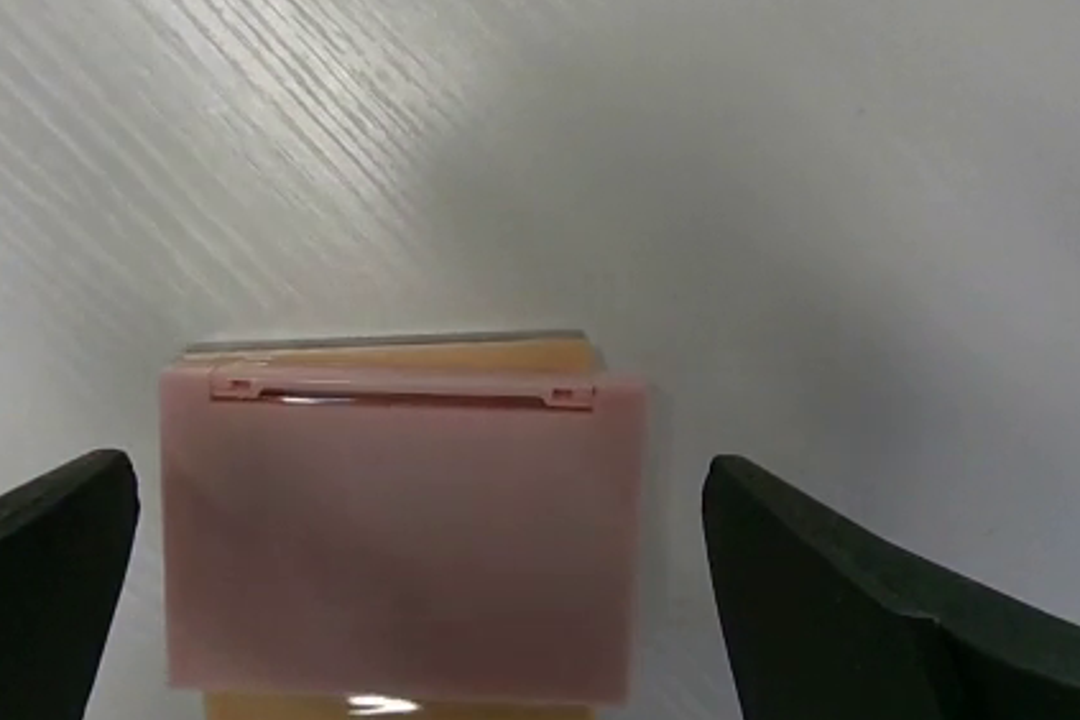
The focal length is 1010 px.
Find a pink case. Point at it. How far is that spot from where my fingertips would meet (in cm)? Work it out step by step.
Where the fingertips would meet: pixel (414, 473), depth ≈ 14.9 cm
Pink case: pixel (399, 532), depth ≈ 15.0 cm
Forward = object depth - fingertip depth = 15.0 - 14.9 = 0.1 cm
Right of the fingertips ≈ -0.2 cm
Down from the fingertips ≈ 0.9 cm
Straight-line distance = √(forward² + right² + down²) = √(0.1² + (-0.2)² + 0.9²) = 0.9 cm
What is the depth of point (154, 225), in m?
0.164
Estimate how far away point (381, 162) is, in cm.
16.1
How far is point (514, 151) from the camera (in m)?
0.161
